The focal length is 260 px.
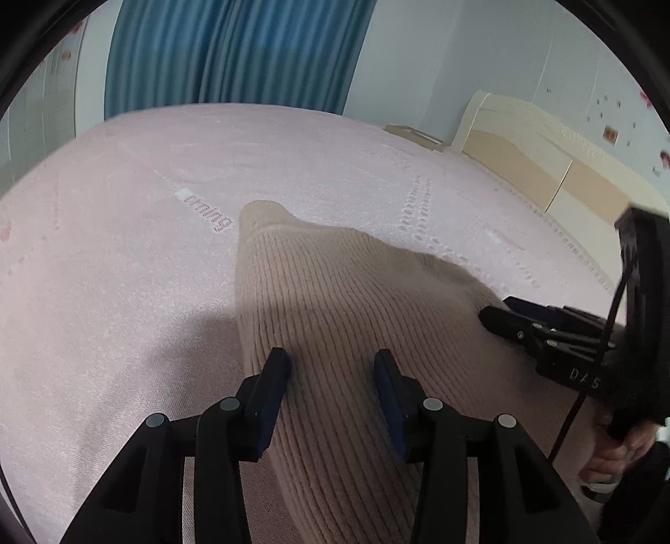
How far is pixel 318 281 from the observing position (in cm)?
17.2

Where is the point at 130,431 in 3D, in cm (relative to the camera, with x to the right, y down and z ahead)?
(-12.4, 8.7, 10.5)

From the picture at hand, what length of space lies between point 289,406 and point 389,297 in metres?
0.095

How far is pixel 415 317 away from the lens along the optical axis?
6.30 inches

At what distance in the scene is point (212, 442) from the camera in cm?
5.7

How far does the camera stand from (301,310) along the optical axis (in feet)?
0.504

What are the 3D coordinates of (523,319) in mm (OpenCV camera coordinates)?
(126, 19, 136)

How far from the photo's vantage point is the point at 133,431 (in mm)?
106

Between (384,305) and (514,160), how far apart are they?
1.586m

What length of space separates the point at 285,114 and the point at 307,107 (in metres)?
0.940

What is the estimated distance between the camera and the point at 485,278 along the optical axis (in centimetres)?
33.5

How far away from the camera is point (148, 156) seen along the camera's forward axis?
37.6cm

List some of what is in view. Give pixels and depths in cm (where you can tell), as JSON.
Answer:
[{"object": "beige ribbed knit garment", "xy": [335, 301], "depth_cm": 16.0}, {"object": "pink bedspread", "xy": [126, 176], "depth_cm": 31.0}, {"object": "blue curtain", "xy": [235, 55]}, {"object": "pale headboard", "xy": [544, 155]}]

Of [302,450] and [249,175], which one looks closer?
[302,450]

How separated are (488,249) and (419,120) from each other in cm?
208.6

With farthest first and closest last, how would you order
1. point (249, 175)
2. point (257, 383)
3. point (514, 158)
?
1. point (514, 158)
2. point (249, 175)
3. point (257, 383)

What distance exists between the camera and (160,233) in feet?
0.769
